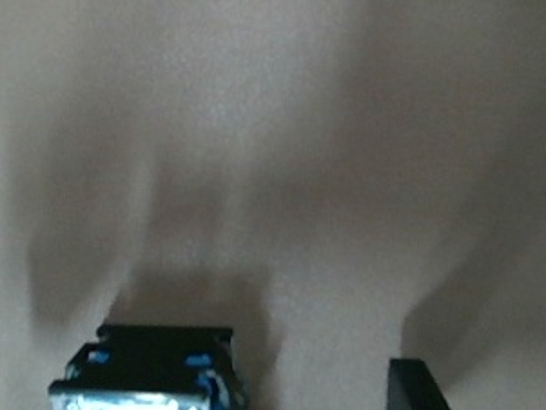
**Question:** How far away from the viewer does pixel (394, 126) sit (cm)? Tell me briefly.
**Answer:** I'd say 14.5 cm.

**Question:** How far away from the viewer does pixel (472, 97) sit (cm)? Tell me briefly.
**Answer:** I'd say 14.1 cm.

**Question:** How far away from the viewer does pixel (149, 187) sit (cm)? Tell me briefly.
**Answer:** I'd say 15.8 cm.

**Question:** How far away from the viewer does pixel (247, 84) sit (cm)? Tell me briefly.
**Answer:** I'd say 14.7 cm.

